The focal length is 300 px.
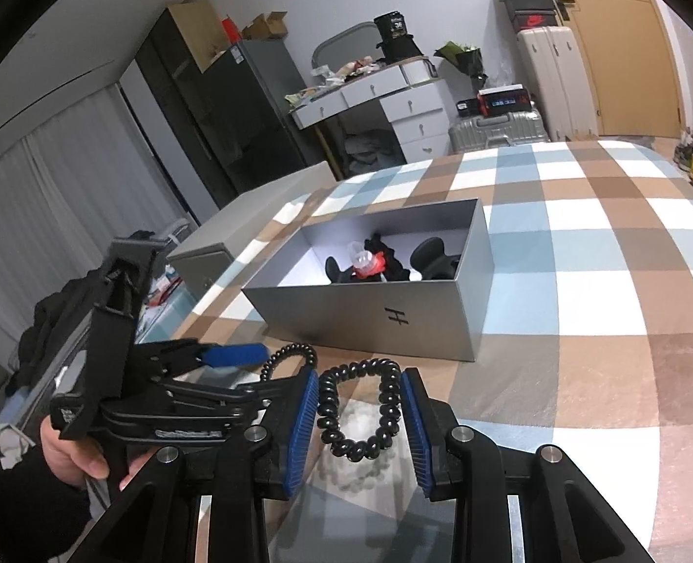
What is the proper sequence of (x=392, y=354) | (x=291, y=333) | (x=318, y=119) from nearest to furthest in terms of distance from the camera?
(x=392, y=354), (x=291, y=333), (x=318, y=119)

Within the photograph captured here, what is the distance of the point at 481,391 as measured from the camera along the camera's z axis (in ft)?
0.493

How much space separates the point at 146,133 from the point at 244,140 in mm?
1495

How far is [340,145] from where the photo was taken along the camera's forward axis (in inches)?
81.93

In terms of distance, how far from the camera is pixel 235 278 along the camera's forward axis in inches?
18.26

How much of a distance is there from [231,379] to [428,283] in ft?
0.682

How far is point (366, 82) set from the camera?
1.434 m

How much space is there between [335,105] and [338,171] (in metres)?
0.548

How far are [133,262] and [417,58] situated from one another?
175.7cm

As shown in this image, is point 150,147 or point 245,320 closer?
point 245,320

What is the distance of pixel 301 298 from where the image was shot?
207 millimetres

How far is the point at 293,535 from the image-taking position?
0.398ft

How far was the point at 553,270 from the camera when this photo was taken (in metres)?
0.191

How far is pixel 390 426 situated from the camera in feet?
0.367

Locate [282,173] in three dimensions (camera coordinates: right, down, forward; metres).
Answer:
(-0.487, -0.817, 2.144)

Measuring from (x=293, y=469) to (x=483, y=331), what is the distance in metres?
0.157

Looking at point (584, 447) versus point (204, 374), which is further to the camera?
point (204, 374)

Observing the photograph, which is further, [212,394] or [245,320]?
[245,320]

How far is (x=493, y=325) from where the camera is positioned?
0.181 m

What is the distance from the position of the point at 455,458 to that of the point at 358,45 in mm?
2256

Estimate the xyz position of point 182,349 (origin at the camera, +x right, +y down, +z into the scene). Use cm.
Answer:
(-13.0, 5.2, 20.9)

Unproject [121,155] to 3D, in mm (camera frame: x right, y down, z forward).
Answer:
(-2534, -1454, 2468)

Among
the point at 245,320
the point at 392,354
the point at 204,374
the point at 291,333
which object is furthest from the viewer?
the point at 245,320
